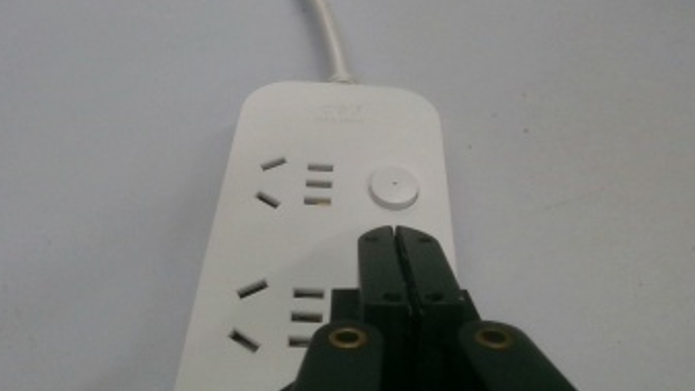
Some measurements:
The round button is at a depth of 13.3 centimeters.
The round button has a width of 1.5 centimeters.
